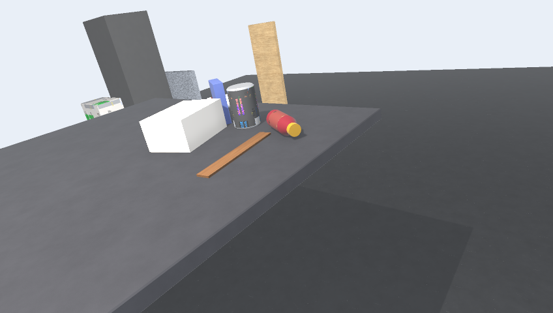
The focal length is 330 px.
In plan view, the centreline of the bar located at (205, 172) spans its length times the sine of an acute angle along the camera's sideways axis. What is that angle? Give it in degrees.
35
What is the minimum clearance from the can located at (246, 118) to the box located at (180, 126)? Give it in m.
0.026
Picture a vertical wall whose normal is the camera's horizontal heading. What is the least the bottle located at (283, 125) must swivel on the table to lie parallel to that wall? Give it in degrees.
68
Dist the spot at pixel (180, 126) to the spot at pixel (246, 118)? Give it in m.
0.180
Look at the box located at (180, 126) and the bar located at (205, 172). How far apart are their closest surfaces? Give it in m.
0.112
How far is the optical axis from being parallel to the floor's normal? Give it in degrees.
67
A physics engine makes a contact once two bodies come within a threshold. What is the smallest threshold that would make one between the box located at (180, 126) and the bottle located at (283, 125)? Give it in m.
0.140
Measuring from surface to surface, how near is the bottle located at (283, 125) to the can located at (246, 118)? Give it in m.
0.050
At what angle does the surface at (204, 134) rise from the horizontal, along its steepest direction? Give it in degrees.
90
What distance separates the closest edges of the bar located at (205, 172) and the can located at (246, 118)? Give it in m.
0.060
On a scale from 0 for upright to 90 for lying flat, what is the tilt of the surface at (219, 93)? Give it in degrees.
1
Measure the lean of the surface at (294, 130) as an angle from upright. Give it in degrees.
0
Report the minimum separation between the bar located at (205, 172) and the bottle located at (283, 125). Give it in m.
0.013
